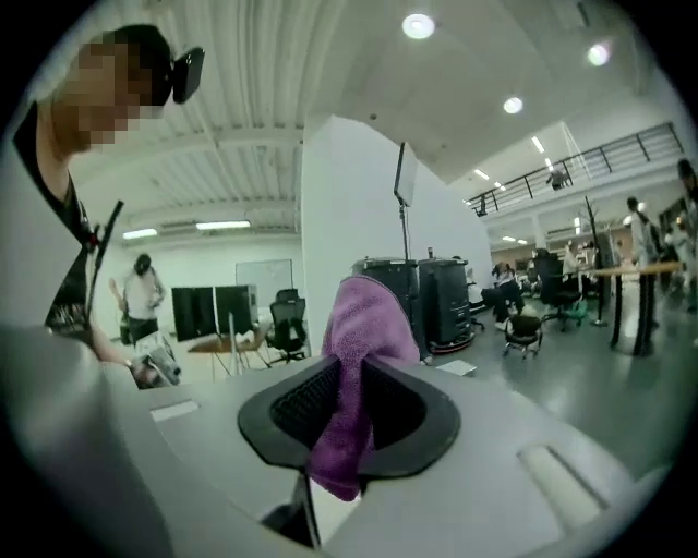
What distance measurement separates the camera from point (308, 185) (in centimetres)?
103.8

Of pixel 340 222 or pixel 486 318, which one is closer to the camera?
pixel 340 222

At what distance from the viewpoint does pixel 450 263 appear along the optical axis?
65.95 inches

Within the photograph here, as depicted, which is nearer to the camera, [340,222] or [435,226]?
[340,222]

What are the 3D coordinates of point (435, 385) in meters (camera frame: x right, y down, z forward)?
(0.041, 0.052, 0.066)

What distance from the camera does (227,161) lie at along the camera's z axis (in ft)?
5.60

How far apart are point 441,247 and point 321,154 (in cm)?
205.6

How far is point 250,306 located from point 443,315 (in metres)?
2.03

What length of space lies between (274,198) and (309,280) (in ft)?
9.20

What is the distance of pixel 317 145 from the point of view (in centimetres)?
106.6

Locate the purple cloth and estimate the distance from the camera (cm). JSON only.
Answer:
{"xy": [371, 317], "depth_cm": 11.7}

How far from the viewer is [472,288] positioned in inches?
77.14

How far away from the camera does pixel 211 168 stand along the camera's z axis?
68.11 inches

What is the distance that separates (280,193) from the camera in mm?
2795

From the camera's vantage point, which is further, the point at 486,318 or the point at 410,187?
the point at 486,318

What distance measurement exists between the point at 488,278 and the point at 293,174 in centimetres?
413.4

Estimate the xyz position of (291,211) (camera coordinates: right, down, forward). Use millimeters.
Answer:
(-1282, -1404, 3365)

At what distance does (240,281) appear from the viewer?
3.03m
